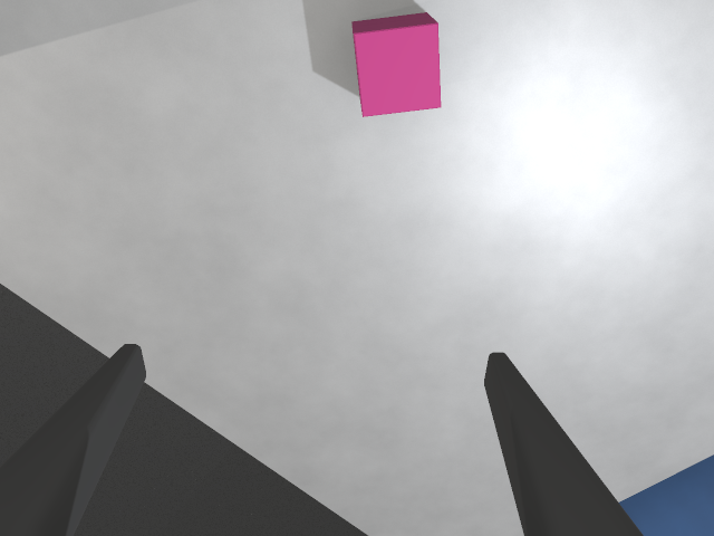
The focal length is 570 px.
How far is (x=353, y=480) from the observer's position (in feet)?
1.825

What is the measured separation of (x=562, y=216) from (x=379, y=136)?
0.148m

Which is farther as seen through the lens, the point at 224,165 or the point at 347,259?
the point at 347,259

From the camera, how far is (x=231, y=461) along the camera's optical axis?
5.539ft

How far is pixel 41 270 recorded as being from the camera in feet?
1.396

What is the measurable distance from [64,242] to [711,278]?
0.493 metres

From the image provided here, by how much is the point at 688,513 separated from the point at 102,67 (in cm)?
63.1

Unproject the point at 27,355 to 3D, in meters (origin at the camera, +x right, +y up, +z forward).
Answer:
(-0.845, -0.225, 1.463)

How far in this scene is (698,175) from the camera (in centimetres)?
40.4

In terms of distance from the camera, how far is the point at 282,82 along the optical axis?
36.1 cm

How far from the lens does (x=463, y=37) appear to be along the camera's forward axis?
351 mm

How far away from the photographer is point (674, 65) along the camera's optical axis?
364mm

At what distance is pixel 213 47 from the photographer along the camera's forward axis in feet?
1.147

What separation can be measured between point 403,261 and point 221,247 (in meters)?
0.136

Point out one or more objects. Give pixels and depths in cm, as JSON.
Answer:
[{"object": "block", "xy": [397, 64], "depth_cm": 31.4}]

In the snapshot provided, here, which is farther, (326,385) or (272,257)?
(326,385)

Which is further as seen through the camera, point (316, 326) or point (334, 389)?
point (334, 389)

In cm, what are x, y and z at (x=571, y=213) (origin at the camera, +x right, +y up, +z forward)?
(15.7, 3.9, 41.6)
